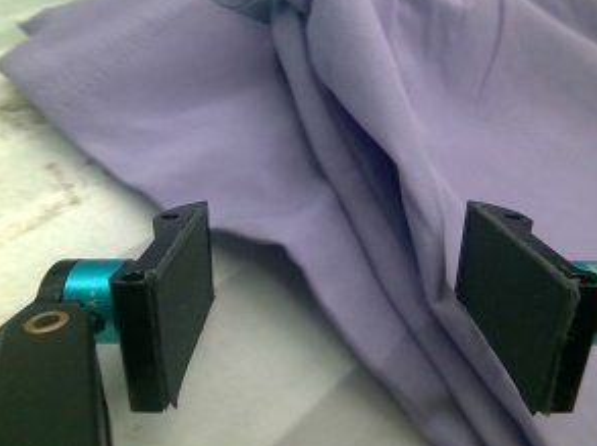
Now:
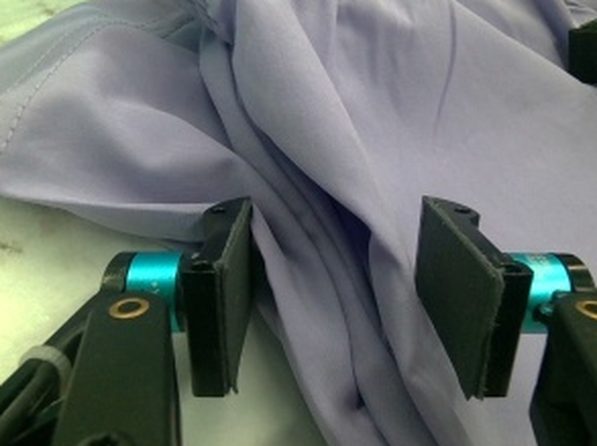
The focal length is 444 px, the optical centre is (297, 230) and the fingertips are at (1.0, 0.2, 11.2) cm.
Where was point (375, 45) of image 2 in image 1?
[430, 22]
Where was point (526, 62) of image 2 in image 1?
[569, 43]
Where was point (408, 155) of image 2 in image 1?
[451, 124]
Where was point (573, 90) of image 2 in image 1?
out of view
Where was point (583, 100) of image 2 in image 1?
out of view
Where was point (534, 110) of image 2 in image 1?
[573, 91]
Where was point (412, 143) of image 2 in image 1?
[456, 114]
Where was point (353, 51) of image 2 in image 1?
[410, 26]
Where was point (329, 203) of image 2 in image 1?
[384, 166]
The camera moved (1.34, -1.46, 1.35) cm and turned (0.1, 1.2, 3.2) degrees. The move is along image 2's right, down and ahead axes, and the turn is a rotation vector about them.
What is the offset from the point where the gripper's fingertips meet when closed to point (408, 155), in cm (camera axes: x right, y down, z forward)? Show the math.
Match in image 1: (451, 124)
Lens distortion: small
Corrected for the turn = (451, 124) rotated by (-0.1, -1.2, -3.2) degrees = (435, 117)
Disparity in y = 117 − 155 = -38 px
Pixels from centre = 117 − 230 = -113 px
Depth = (focal length × move down − pixels from centre × move ahead) ÷ disparity = (444 × (-1.46) − (-113) × 1.35) ÷ (-38) = (-648.24 − (-152.55)) ÷ (-38) = -495.69 ÷ (-38) = 13.0 cm
Right of the camera = (x − centre x) × depth ÷ focal length = (408 − 297) × 13.0 ÷ 444 = 3.2 cm
Down from the camera = (y − centre y) × depth ÷ focal length = (155 − 230) × 13.0 ÷ 444 = -2.2 cm
From the fingertips = (right, down, depth) − fingertips = (3.2, -2.2, 13.0) − (1.0, 0.2, 11.2) = (2.2, -2.4, 1.8) cm
Would the fingertips close on that exact spot? no
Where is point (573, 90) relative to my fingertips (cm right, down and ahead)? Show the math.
Match in image 1: out of view, so can't triangulate
Depth by eye ≈ 17.2 cm
Right of the camera = (x − centre x) × depth ÷ focal length = (573 − 297) × 17.2 ÷ 444 = 10.7 cm
Down from the camera = (y − centre y) × depth ÷ focal length = (90 − 230) × 17.2 ÷ 444 = -5.4 cm
From the fingertips = (right, down, depth) − fingertips = (10.7, -5.4, 17.2) − (1.0, 0.2, 11.2) = (9.7, -5.6, 6.0) cm
Would the fingertips close on that exact spot? no
